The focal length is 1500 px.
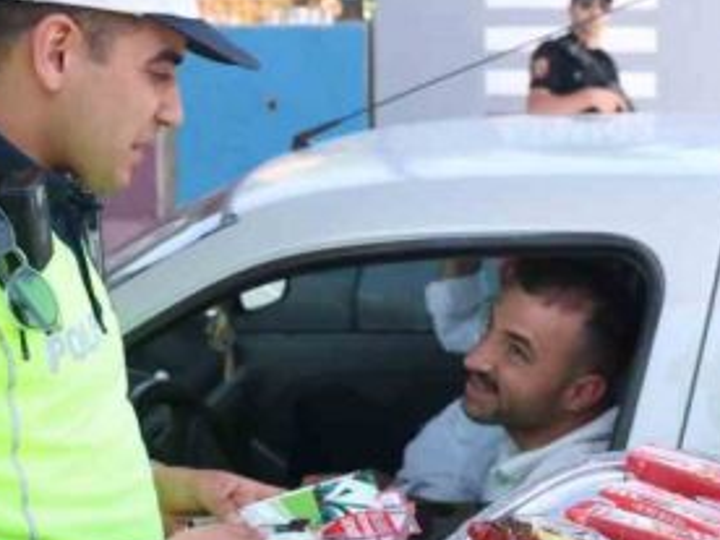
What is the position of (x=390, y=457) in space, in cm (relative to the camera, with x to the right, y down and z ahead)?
(6, 35, 287)

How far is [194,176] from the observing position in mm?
7778

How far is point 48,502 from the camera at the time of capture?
1.59m

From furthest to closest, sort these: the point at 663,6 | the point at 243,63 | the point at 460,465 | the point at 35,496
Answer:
the point at 663,6
the point at 460,465
the point at 243,63
the point at 35,496

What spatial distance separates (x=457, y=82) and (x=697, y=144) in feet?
16.9

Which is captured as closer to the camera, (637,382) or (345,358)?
(637,382)

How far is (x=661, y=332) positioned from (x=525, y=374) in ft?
1.23

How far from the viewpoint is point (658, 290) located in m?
1.97

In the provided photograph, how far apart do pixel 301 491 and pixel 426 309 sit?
1201mm

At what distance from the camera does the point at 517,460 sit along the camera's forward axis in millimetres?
2230

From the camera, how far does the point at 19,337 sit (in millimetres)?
1536

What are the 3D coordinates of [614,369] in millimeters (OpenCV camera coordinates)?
(380, 148, 2236)

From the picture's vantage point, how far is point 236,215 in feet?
7.33

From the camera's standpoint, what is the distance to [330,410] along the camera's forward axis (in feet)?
9.66

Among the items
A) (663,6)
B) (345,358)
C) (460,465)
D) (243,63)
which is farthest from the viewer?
(663,6)

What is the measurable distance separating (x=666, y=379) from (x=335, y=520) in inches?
19.6

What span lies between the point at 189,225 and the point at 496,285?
0.50m

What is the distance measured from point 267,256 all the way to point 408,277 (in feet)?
2.43

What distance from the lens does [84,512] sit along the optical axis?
1624 millimetres

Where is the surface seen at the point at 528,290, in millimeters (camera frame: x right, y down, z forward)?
(254, 31, 2258)

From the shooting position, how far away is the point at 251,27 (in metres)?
7.56

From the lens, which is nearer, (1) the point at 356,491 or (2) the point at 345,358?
(1) the point at 356,491
